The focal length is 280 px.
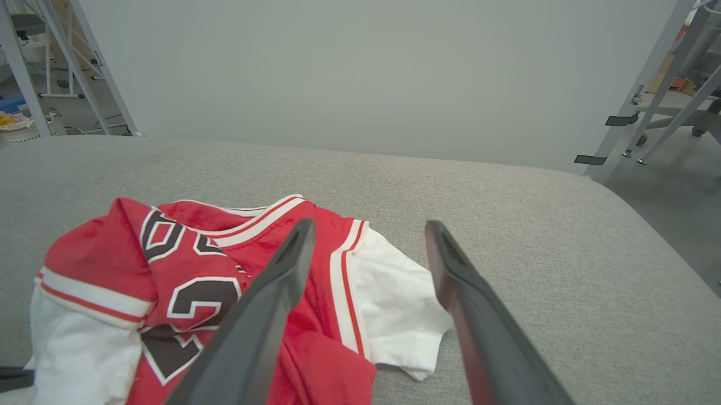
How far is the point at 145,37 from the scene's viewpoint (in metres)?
0.603

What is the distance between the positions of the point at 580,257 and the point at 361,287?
0.232m

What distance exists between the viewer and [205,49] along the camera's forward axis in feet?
1.960

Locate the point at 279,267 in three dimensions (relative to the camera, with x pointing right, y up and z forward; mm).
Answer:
(-24, -20, 82)

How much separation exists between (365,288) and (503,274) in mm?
135

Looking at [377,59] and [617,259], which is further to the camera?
[377,59]

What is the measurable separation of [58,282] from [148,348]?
0.223 feet

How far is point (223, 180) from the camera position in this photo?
350 mm

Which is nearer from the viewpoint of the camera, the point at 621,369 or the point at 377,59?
the point at 621,369

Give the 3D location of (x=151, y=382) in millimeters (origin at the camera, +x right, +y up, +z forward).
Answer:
(-123, -108, 158)

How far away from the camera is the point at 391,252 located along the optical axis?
247 millimetres

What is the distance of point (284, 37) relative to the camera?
55.7 cm

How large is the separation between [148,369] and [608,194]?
21.35 inches

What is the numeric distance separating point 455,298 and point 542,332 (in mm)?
188

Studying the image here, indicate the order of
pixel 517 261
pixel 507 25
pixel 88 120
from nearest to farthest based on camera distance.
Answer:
pixel 517 261
pixel 507 25
pixel 88 120

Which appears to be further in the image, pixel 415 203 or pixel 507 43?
pixel 507 43

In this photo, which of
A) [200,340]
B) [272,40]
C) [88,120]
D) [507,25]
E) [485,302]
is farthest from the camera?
[88,120]

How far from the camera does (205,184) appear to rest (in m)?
0.343

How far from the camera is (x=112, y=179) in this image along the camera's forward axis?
0.350 m

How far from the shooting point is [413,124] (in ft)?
2.046

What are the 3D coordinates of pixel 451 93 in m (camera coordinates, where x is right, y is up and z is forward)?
(0.192, 0.224, 0.572)

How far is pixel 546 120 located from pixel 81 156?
0.845 meters

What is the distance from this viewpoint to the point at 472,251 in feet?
0.878
